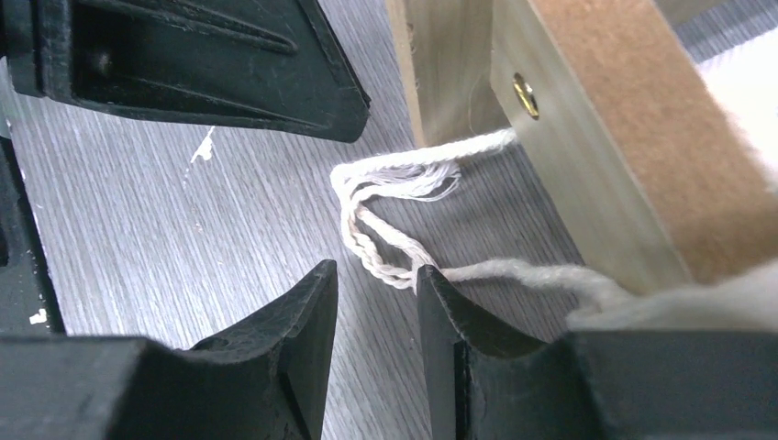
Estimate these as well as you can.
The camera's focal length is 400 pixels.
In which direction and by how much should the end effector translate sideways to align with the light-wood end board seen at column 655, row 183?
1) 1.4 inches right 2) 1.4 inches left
1
